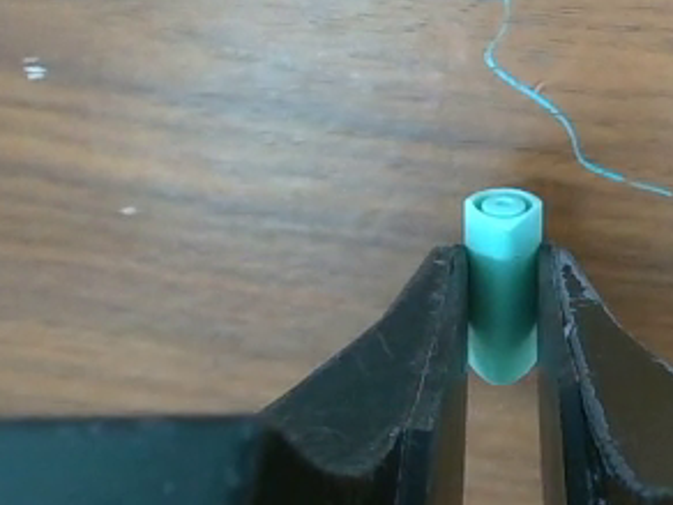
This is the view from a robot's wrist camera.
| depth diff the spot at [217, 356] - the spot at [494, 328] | 44 millimeters |
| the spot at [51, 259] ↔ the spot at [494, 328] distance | 93 millimeters |
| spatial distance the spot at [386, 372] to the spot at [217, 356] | 99 millimeters |
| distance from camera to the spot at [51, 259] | 192 millimeters |
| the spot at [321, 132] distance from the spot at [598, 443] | 100 millimeters |
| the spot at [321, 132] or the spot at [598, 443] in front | the spot at [598, 443] |
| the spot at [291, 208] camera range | 171 millimeters |
